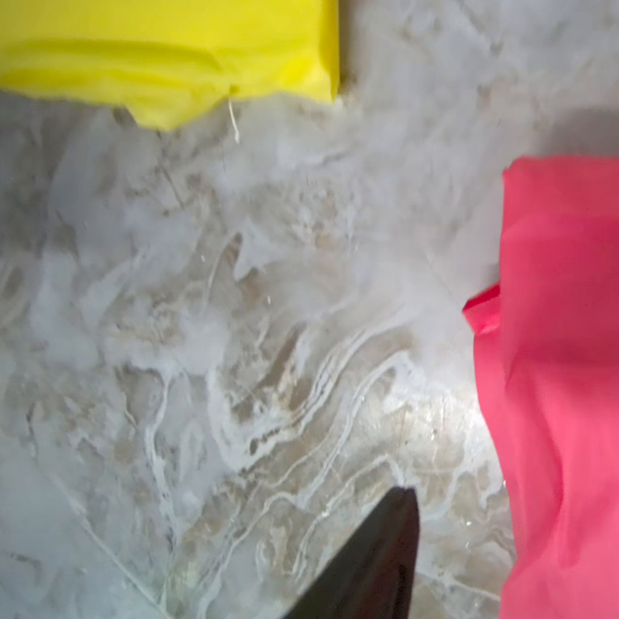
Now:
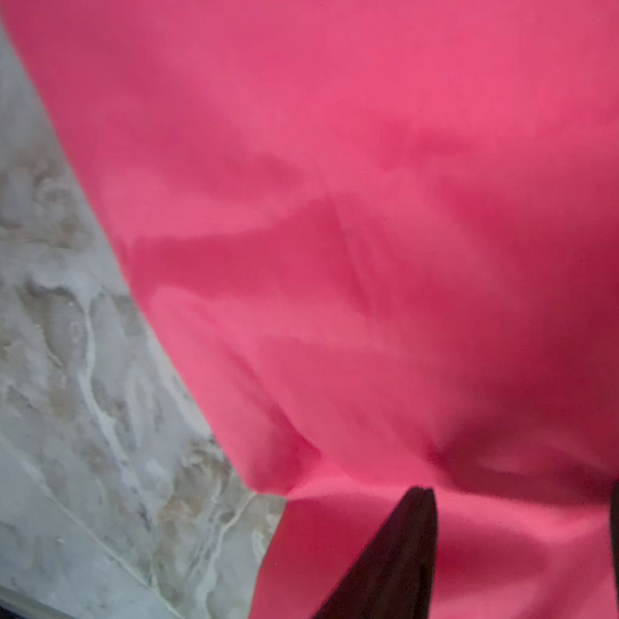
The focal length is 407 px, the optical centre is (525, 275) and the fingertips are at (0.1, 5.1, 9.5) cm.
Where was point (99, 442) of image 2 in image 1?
[147, 479]
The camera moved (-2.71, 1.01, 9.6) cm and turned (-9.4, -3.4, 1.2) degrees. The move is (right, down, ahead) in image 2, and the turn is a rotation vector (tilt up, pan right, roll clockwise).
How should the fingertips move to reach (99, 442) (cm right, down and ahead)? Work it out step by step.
Same point in image 1: (147, 479)
Lens distortion: small
Corrected for the turn = (147, 479) rotated by (9.4, 3.4, -1.2) degrees = (214, 400)
Shift in x = 214 - 99 = 115 px
Pixels from centre = 214 - 525 = -311 px
Depth = (focal length * move right - pixels from centre * move ahead) / shift = (407 * (-2.71) - (-311) * 9.6) / 115 = (-1102.97 - (-2985.6)) / 115 = 1882.63 / 115 = 16.4 cm
Right of the camera: about -17.2 cm
Down from the camera: about 6.3 cm
Offset = (right, down, depth) - fingertips = (-17.2, 6.3, 16.4) - (0.1, 5.1, 9.5) = (-17.3, 1.2, 6.9) cm
Between the fingers? no
